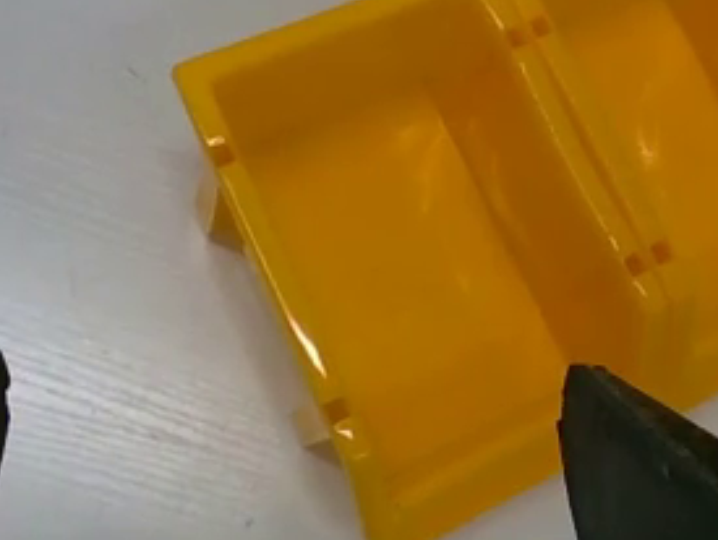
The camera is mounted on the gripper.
Identify whichever of the spot at pixel (567, 76) and the spot at pixel (71, 69) lies farther from the camera.
=> spot at pixel (71, 69)
i need the depth for the spot at pixel (424, 379)
Report lengths in millimetres. Number only.
=> 396
What's the depth of the spot at pixel (283, 421) in this frame in millimetres? Number only.
=> 388
In this picture, how far from the camera is the spot at pixel (186, 496) in millimetres? Number only.
=> 376
Find the real distance, not the image one, between the spot at pixel (186, 496) and the spot at pixel (567, 76). Report lengths in millimetres. Number only.
=> 202
